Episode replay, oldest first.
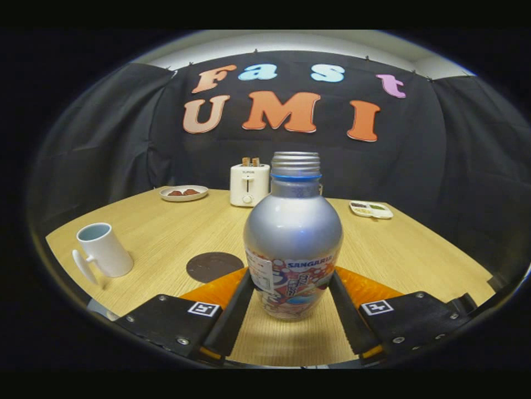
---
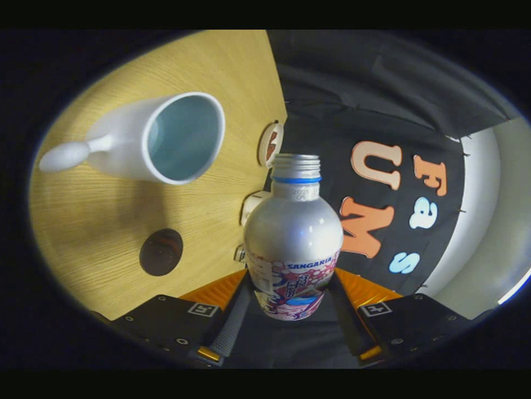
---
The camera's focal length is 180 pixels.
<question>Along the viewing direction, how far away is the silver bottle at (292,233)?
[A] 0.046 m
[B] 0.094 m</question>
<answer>[B]</answer>
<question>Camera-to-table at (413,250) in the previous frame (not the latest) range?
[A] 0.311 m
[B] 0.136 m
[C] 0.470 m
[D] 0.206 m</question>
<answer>[A]</answer>
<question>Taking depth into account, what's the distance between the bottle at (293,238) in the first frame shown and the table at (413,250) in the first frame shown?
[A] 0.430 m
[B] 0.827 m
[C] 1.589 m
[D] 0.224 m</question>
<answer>[A]</answer>
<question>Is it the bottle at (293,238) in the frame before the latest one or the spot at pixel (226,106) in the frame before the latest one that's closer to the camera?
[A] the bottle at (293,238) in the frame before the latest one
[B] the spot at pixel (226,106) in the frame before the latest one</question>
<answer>[A]</answer>
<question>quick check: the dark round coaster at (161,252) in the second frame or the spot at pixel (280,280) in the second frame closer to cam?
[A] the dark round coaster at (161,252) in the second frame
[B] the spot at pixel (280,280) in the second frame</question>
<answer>[B]</answer>
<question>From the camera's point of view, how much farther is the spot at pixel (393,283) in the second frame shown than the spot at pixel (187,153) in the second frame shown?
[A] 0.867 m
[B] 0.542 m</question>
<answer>[B]</answer>
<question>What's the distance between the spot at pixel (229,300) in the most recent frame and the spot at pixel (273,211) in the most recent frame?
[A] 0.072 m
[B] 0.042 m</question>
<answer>[A]</answer>
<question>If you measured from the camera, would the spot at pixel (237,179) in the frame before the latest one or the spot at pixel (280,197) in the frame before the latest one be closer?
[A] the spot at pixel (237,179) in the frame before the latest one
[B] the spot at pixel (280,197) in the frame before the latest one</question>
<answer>[B]</answer>
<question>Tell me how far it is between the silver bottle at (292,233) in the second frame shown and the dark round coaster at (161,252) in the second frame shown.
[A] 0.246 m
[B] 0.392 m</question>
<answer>[A]</answer>
